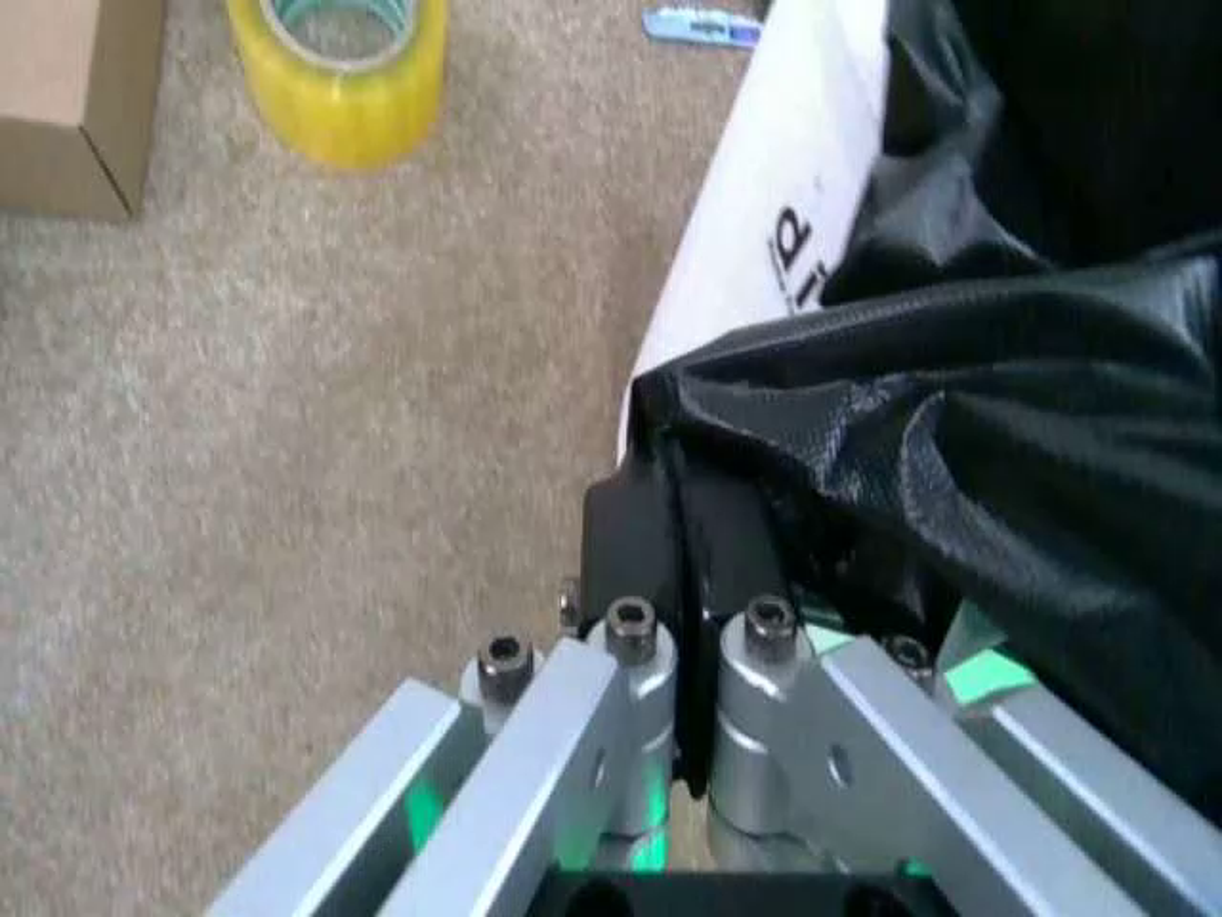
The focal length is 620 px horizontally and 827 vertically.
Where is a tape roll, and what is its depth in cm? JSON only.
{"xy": [350, 113], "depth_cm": 35.2}
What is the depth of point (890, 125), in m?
0.13
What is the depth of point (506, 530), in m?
0.35
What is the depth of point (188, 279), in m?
0.33
